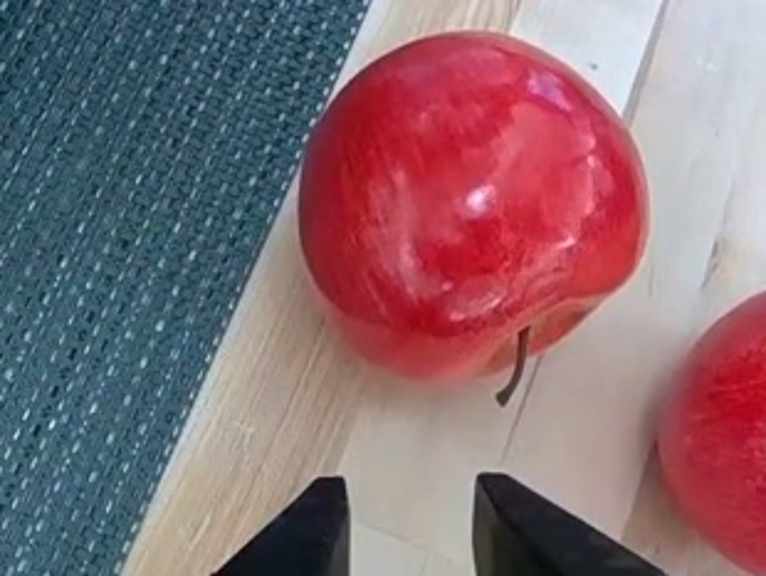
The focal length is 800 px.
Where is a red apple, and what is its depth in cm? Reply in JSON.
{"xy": [473, 201], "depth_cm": 16.6}
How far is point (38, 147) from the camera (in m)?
0.21
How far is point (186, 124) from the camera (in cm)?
22.0
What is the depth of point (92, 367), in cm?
20.7
